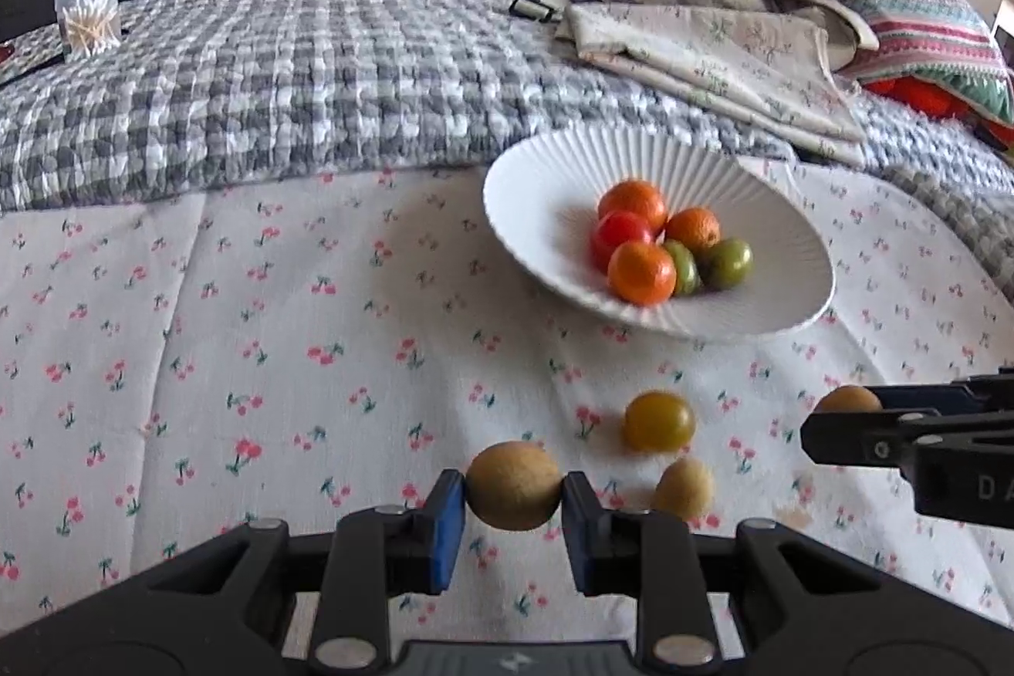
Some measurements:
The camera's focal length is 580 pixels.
Is the yellow-green tomato @ column 660, row 420 small enough across to fit a 2 centimetres opening? Write 1 for yes and 0 for no.
0
distance from camera to the small round brown fruit @ column 511, row 479?
Roughly 13.9 centimetres.
Tell me which of the white ribbed bowl and the cherry-print cloth sits nearer to the lens.
The cherry-print cloth.
